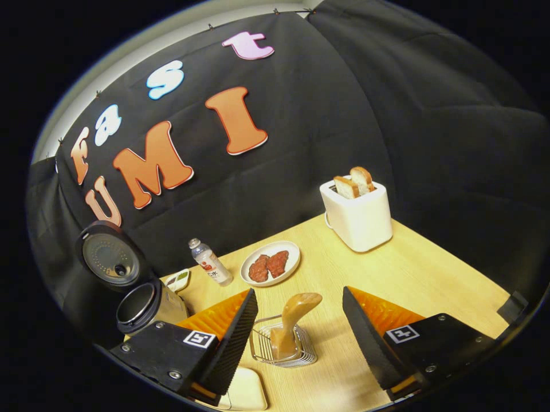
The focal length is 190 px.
Operator: So how far away from us is the spot at (200, 165) in this picture? Reply in plain English.
Robot: From the lens, the spot at (200, 165) is about 25.9 inches away.
Operator: I'd like to know which is nearer the camera: the spot at (342, 328) or the wooden spoon near (293, 317). Reply in plain English.
Robot: For the spot at (342, 328) versus the wooden spoon near (293, 317), closer to the camera is the wooden spoon near (293, 317).
Operator: 20 inches — is the white toaster near (359, 214) closer than that to the camera?
Robot: yep
Operator: Give the depth of the wooden table near (419, 269) relative to the camera. Reply in plain English.
Robot: The distance from the camera to the wooden table near (419, 269) comes out to 10.5 inches.
Operator: Distance of the spot at (259, 123) from the lens? Reply in plain English.
Robot: The distance between the lens and the spot at (259, 123) is 24.5 inches.
Operator: please estimate depth for the little dish near (179, 280)
Reply in plain English.
Robot: The depth of the little dish near (179, 280) is 26.3 inches.
Operator: camera distance: the small bottle near (210, 269) less than the spot at (369, 126)?
Robot: yep
